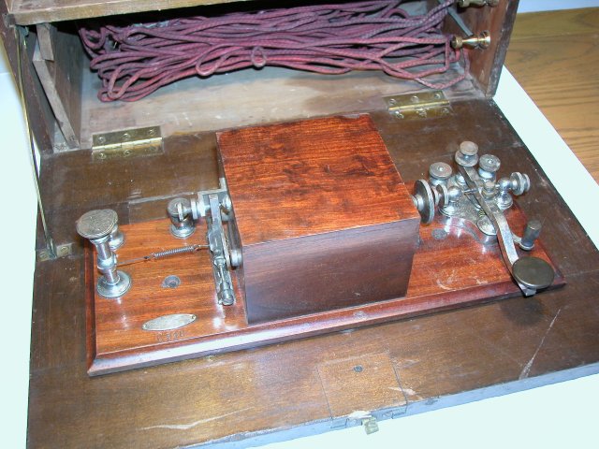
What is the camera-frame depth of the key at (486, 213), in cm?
48.9
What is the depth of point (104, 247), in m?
0.45
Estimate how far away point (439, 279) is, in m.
0.51
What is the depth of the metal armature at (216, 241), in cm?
46.5
